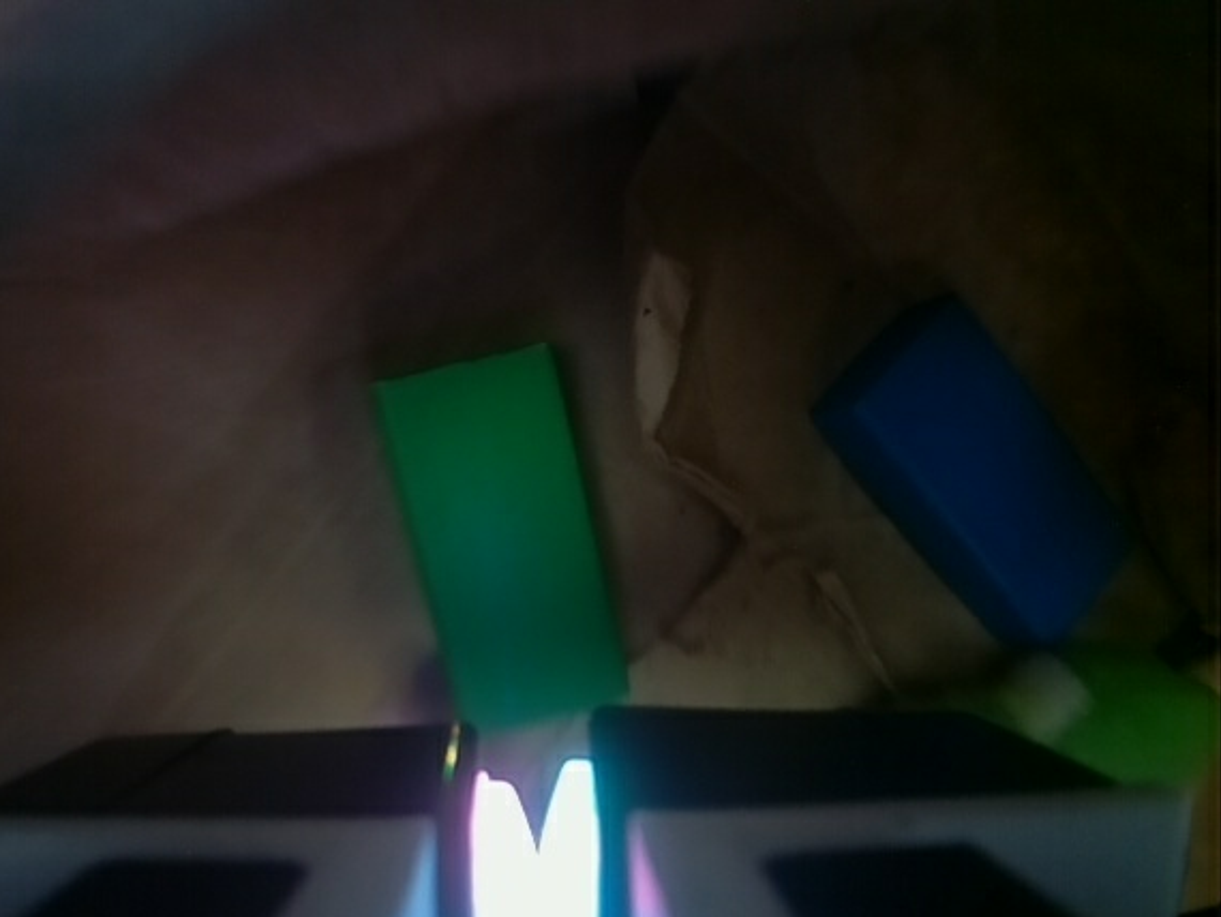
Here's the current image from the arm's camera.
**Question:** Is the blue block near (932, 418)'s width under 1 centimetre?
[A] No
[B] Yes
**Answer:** [A]

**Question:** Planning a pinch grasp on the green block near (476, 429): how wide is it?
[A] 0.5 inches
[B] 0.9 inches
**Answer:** [B]

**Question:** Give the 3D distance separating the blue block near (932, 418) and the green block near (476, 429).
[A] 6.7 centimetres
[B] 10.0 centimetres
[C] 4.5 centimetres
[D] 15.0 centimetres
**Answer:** [A]

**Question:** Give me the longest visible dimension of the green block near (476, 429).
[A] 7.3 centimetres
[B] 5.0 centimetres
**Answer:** [B]

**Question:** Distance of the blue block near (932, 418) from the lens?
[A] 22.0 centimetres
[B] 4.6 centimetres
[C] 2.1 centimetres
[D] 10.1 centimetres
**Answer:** [D]

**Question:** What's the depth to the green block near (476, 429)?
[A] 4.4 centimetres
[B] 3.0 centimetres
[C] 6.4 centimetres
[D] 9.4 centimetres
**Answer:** [D]

